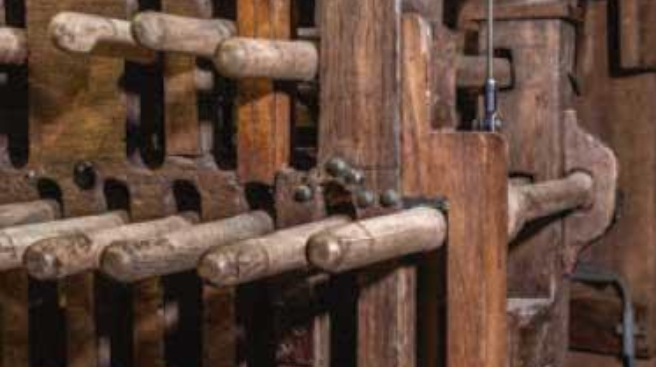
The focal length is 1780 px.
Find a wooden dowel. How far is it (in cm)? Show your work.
Pixel: (180, 248)
Endpoints: (102, 271), (269, 220)
Size in the image = sqrt((269 - 102)^2 + (271 - 220)^2) = 175 px
Real size: about 9.8 cm
Distance = focal length * real size / size in the image = 1780 * 9.8 / 175 = 99.7 cm
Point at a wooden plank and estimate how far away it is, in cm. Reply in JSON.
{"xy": [261, 92], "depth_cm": 115.7}
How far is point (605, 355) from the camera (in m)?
1.956
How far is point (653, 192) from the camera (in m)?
1.911
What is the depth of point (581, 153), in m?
1.498
